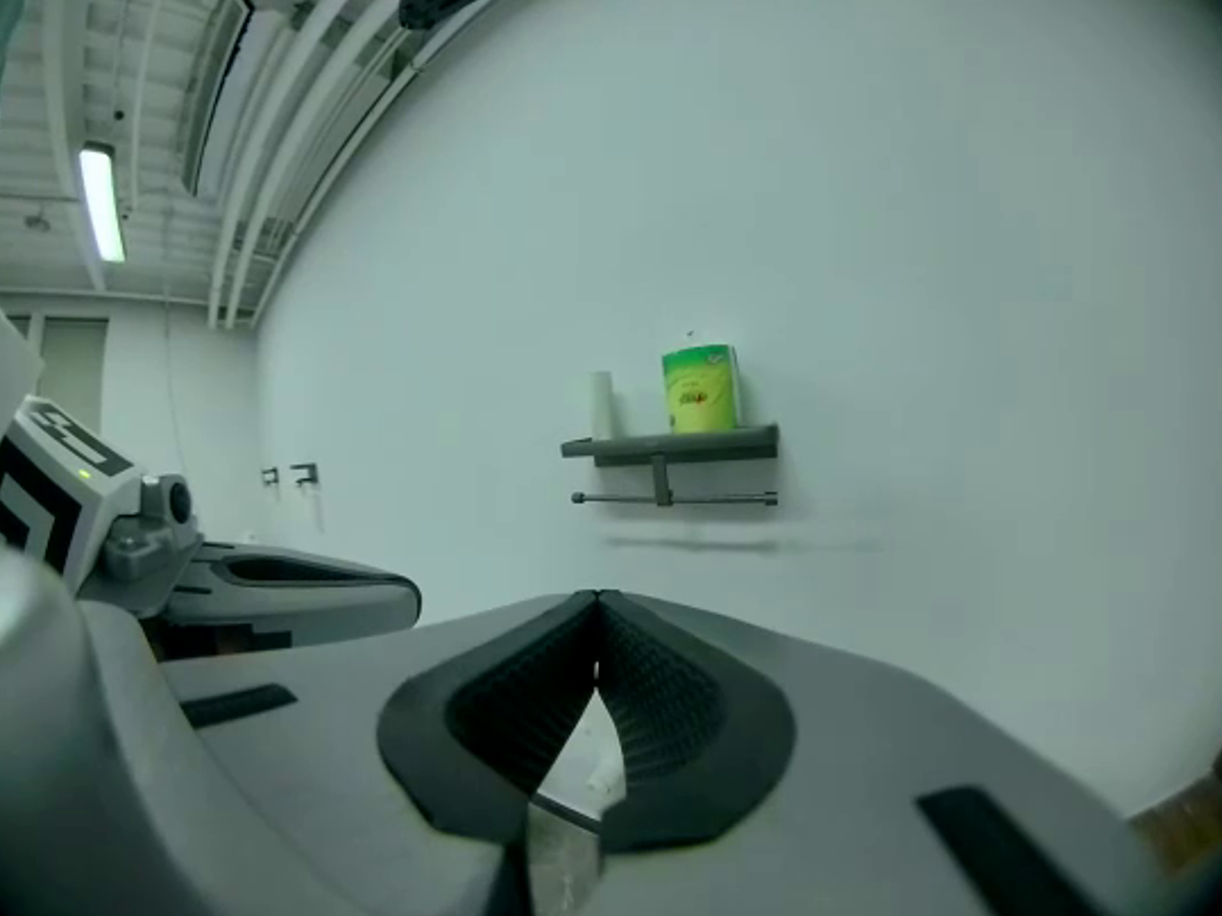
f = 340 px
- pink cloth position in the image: No pink cloth in view.
